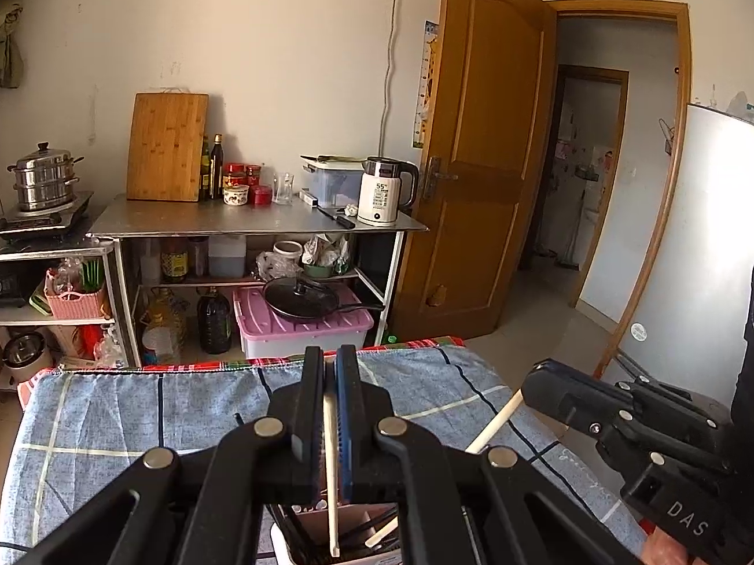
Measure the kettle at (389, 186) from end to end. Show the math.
Physical span ≈ 23.4 cm
Edges: (385, 225), (392, 159)
Span in pixels = √((392 - 385)² + (225 - 159)²) = 66 px
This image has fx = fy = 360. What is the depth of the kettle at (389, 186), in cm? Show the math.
Distance from the camera = focal length × physical span / span in pixels = 360 × 23.4 / 66 = 127.6 cm
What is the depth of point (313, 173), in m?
1.40
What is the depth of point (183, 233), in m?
1.02
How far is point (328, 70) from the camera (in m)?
1.39
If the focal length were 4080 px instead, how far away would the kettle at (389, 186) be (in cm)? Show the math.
Distance from the camera = focal length × physical span / span in pixels = 4080 × 23.4 / 66 = 1446.5 cm
